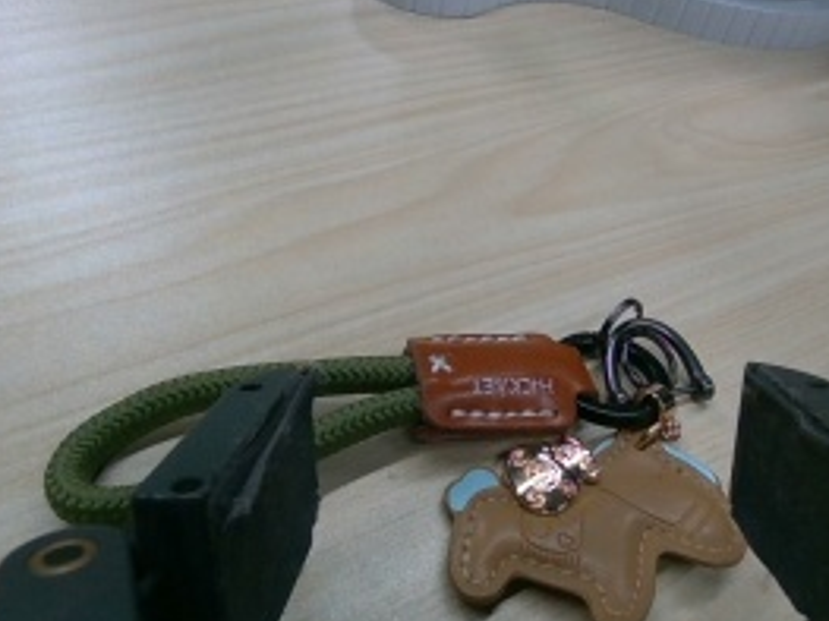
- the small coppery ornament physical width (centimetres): 2
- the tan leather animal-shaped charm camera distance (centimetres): 13
